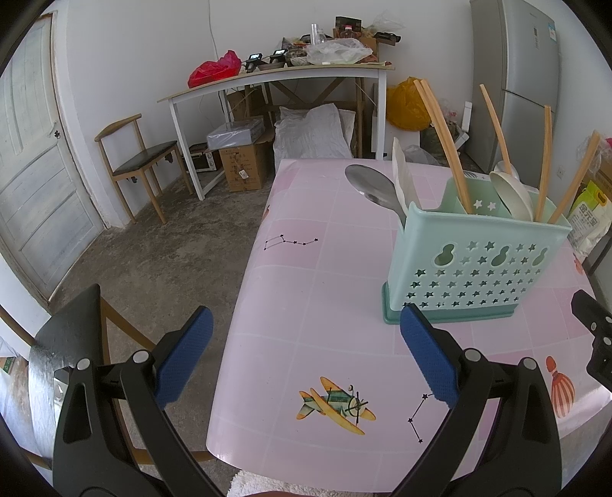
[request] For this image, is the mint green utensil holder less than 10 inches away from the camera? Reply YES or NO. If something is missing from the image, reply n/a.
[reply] YES
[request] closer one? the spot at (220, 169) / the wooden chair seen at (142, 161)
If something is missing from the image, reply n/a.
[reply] wooden chair seen at (142, 161)
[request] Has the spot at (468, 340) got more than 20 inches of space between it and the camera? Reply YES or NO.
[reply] NO
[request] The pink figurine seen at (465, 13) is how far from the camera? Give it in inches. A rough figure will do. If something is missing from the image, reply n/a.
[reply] n/a
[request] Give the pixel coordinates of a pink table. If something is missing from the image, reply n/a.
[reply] (306, 298)
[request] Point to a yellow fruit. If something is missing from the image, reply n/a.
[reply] n/a
